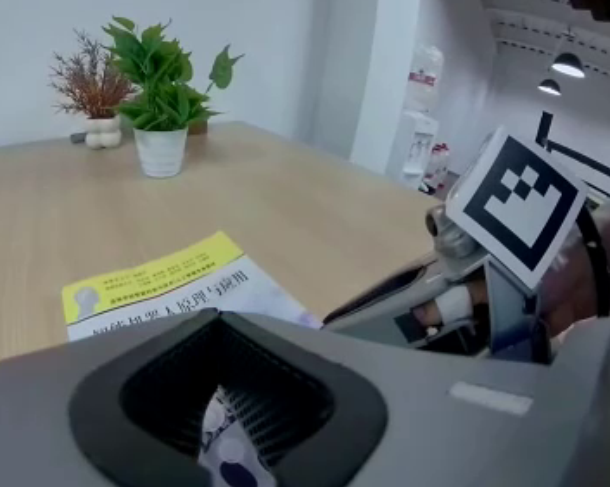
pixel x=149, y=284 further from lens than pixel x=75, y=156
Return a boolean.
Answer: False
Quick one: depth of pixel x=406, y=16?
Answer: 45.0 inches.
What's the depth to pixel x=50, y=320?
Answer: 6.6 inches.
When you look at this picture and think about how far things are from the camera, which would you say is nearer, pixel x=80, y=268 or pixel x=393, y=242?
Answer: Pixel x=80, y=268.
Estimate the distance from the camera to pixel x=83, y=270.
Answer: 8.7 inches.
